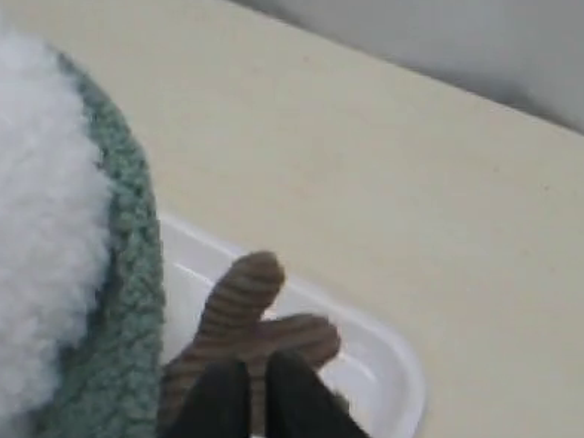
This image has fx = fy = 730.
[request] Could you estimate how far the surface at (x=95, y=355) is from the camera? Answer in centimetres.
[reply] 16.2 centimetres.
[request] Does the surface at (x=580, y=325) fall at a range of less than 17 centimetres from the camera?
[reply] No.
[request] depth from camera for the surface at (x=5, y=285)
Answer in centimetres.
[reply] 14.1 centimetres.
[request] What's the range from the camera to the surface at (x=308, y=360)? Answer in centimetres.
[reply] 18.1 centimetres.
[request] distance from camera to the surface at (x=127, y=303)? Answer in centimetres.
[reply] 15.3 centimetres.
[request] Which is the more distant of the surface at (x=207, y=355) and the surface at (x=275, y=141)?
[reply] The surface at (x=275, y=141).
[request] how far the surface at (x=127, y=303) from the surface at (x=207, y=355)
Answer in centimetres.
[reply] 3.0 centimetres.
